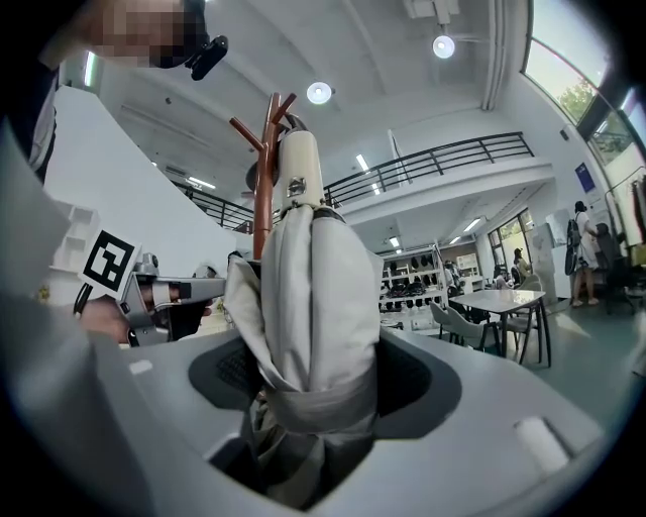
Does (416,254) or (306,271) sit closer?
(306,271)

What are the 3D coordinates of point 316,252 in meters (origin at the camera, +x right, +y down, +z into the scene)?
(-0.003, -0.001, 0.068)

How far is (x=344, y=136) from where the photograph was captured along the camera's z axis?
3739 millimetres

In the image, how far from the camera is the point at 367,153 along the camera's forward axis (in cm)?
420.1

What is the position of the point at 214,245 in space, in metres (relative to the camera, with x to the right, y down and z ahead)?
(-1.652, -0.134, 2.018)

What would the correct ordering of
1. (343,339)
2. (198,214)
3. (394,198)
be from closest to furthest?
(343,339) → (198,214) → (394,198)

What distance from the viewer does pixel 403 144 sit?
3.254 m

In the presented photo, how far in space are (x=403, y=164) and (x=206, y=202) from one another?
16.662ft

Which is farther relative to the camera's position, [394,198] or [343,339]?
[394,198]

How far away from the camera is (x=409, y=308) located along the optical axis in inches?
111.44

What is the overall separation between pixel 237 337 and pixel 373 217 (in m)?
3.210

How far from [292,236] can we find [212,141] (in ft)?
19.446

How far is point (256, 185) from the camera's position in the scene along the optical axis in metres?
0.247

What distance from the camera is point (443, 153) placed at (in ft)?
7.938

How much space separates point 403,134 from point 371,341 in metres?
4.999

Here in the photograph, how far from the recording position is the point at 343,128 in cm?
352.2

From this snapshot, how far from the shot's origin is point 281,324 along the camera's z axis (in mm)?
61

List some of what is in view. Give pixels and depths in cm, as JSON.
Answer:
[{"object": "pale fabric", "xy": [308, 303], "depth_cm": 6.3}]
